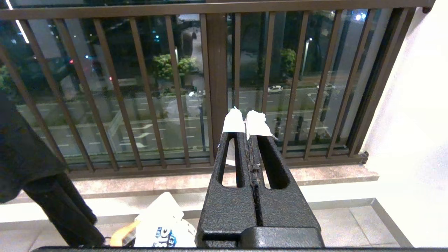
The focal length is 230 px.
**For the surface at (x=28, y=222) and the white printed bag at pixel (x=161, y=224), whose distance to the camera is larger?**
surface at (x=28, y=222)

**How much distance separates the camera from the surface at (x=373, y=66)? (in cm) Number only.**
102

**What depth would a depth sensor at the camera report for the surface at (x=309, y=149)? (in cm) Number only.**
118

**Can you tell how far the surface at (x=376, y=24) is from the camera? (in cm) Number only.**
92

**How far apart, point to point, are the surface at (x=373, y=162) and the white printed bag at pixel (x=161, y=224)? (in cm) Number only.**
109

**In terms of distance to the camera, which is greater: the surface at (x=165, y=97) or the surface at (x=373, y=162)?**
surface at (x=373, y=162)

